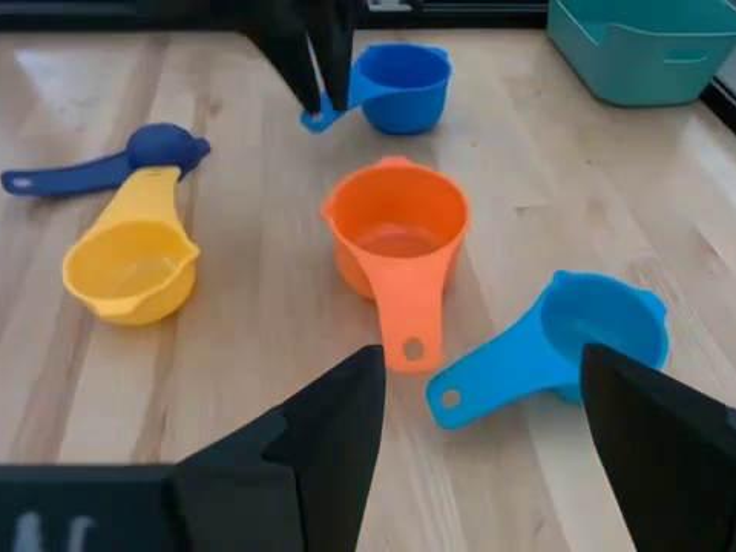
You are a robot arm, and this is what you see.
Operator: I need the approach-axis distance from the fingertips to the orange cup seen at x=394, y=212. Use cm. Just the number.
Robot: 23.3
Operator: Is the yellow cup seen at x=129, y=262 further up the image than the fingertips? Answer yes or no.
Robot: yes
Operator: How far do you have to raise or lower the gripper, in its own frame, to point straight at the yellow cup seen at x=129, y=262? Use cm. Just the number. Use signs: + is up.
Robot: -4.0
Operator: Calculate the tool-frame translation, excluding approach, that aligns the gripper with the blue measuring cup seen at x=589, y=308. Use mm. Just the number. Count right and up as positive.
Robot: (83, -65)
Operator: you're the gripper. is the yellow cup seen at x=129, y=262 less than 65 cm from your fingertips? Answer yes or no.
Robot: yes
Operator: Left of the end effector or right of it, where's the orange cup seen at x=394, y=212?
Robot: left
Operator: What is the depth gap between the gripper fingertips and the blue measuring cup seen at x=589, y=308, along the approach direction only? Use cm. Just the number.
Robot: 17.6
